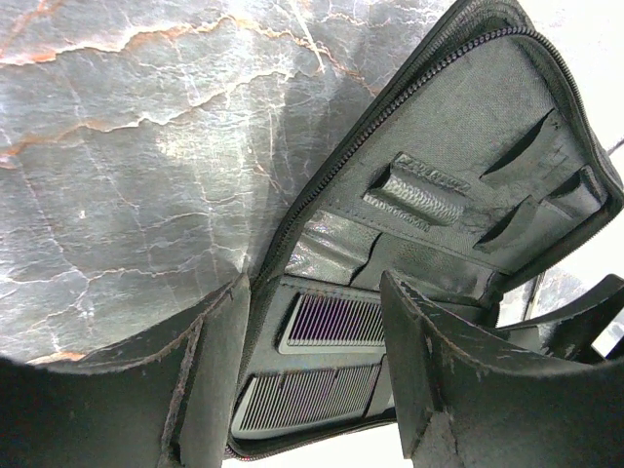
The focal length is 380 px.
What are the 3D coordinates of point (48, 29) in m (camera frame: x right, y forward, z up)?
(-0.066, 0.093, 0.051)

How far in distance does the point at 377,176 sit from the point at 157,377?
0.105 metres

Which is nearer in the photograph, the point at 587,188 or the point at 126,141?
the point at 126,141

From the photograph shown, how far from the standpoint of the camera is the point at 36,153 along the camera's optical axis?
9.9 centimetres

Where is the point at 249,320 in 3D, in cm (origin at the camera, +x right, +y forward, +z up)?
(-2.8, 15.4, -3.4)

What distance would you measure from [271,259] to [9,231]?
0.082 metres

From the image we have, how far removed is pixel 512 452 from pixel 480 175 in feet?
0.445

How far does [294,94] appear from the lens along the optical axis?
0.460 ft

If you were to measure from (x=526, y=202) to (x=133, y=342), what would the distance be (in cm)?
20.0

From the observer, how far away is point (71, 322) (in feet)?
0.385

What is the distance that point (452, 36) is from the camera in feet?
0.370

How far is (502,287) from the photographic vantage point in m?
0.281

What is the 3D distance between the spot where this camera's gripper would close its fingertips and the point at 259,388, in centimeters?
5.6

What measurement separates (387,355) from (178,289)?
0.077 metres

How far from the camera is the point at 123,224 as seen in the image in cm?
11.8

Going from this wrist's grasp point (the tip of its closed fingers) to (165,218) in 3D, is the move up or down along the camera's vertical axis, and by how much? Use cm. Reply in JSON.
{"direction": "up", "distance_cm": 2.4}

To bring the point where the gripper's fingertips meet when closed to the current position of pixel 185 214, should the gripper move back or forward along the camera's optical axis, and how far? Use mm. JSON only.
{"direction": "back", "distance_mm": 20}

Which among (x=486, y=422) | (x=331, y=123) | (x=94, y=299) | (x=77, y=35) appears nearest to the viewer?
(x=486, y=422)

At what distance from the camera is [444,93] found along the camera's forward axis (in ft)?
0.416

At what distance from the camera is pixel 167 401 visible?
0.070 m

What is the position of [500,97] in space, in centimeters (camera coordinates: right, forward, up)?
(6.6, 13.7, 5.0)

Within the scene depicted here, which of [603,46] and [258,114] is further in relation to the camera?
[603,46]

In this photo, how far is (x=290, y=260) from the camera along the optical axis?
152mm

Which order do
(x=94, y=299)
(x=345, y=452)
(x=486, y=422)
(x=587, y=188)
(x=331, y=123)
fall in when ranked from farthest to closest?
(x=345, y=452)
(x=587, y=188)
(x=331, y=123)
(x=94, y=299)
(x=486, y=422)

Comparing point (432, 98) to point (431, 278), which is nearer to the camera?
point (432, 98)

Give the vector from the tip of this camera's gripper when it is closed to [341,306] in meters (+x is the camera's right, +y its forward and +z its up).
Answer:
(0.013, 0.030, -0.015)
